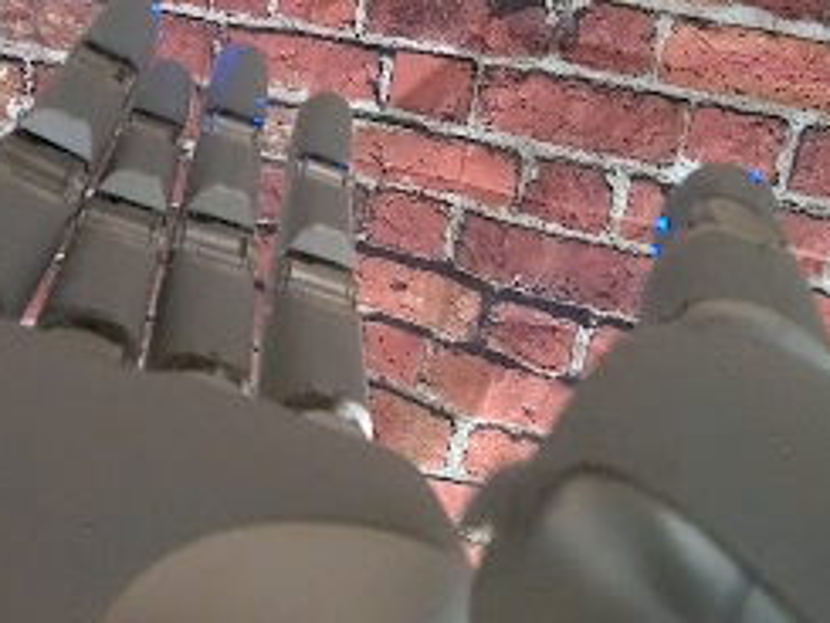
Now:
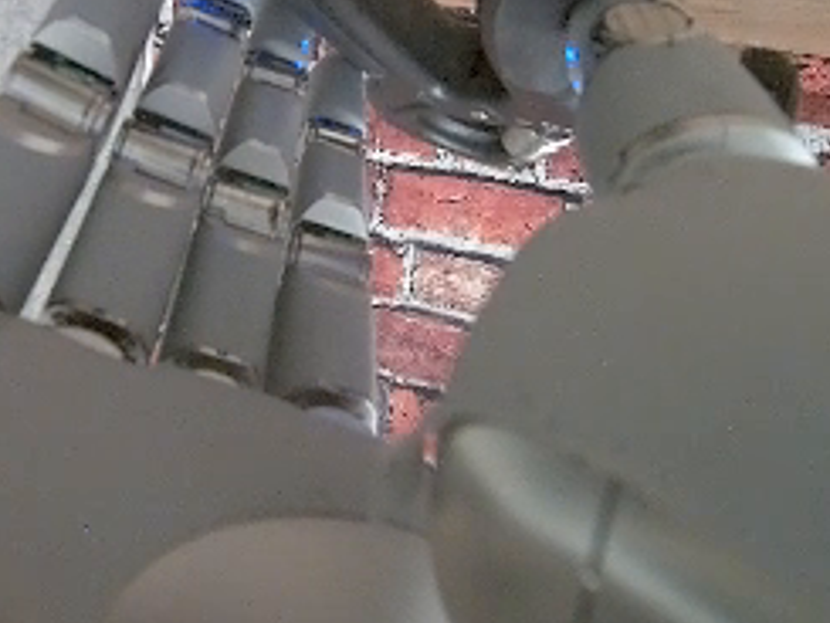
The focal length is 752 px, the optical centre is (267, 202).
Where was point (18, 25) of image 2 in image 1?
out of view
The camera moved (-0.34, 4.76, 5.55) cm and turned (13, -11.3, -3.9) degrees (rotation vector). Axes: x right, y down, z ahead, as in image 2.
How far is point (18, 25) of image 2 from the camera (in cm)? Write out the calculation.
In image 1: out of view, so can't triangulate
Depth by eye ≈ 61.7 cm
